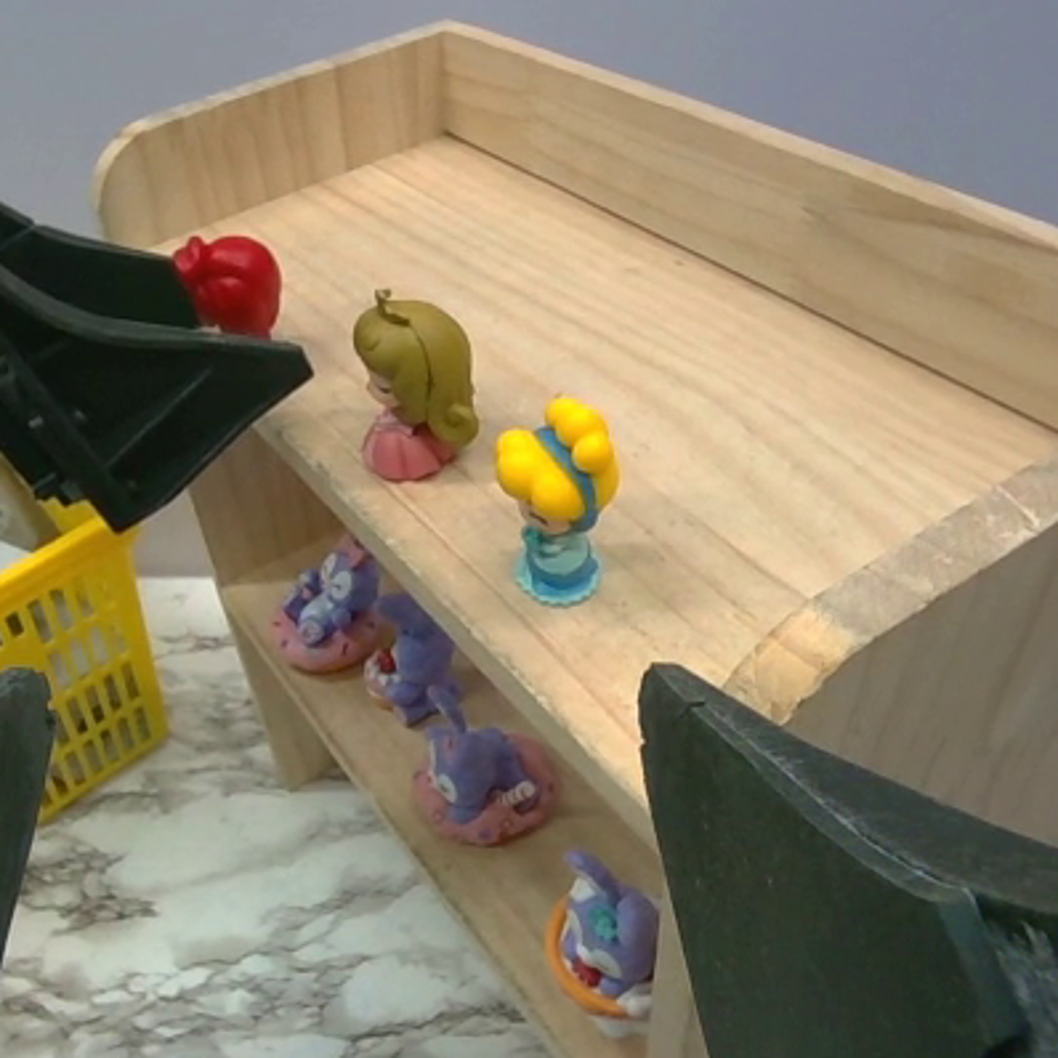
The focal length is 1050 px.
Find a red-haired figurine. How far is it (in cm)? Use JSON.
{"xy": [229, 275], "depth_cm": 36.4}
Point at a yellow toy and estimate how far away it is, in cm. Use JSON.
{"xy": [562, 466], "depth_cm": 26.1}
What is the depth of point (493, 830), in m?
0.464
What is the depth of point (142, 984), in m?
0.678
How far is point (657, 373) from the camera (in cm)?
36.1
